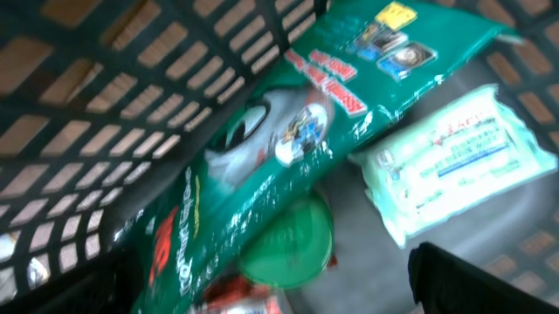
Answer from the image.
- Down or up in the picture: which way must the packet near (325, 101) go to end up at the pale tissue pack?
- down
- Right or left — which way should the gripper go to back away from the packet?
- left
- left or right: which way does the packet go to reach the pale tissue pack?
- right
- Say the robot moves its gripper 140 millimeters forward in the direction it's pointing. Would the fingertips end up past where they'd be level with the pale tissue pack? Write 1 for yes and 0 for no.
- 1
